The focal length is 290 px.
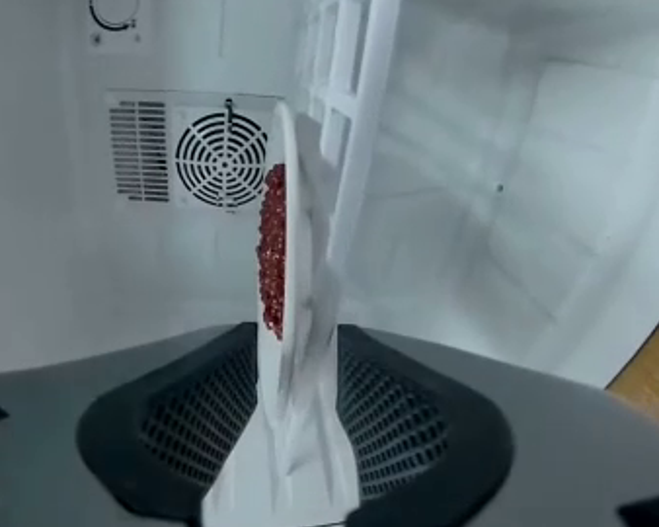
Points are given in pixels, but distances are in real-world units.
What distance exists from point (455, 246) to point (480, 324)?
85 mm

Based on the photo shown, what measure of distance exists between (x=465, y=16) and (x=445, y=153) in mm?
123

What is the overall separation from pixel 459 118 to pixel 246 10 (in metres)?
0.20

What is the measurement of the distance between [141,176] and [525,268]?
0.33 m

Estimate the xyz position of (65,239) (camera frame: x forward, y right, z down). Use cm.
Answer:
(18.0, -20.5, -0.7)

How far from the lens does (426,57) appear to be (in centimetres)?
19.8

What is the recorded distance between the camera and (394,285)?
13.53 inches

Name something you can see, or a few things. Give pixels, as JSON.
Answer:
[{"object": "wire shelf", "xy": [361, 10]}]

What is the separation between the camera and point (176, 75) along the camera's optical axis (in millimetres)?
161

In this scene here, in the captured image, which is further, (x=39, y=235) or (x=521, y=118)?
(x=521, y=118)

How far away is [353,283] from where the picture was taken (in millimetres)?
329

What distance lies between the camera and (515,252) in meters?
0.25

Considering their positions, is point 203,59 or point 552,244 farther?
point 552,244

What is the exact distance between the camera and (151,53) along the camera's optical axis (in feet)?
0.48

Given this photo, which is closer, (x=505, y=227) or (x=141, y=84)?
(x=141, y=84)

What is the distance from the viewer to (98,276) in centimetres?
23.5

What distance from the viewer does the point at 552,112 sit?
0.19 m

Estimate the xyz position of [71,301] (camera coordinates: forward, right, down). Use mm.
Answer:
(196, -208, 44)
